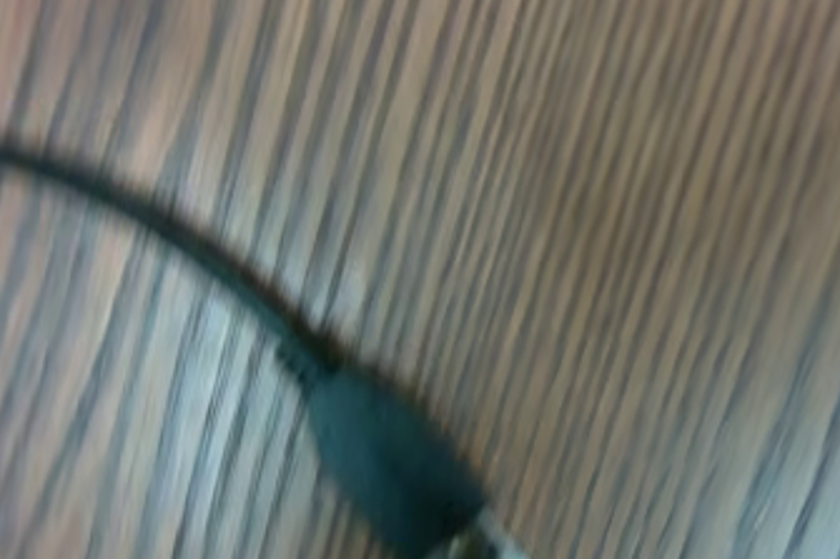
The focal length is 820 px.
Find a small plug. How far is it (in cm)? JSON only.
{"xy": [397, 467], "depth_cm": 11.9}
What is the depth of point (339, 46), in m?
0.12
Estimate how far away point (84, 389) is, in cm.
12.1
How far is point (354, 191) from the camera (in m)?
0.12
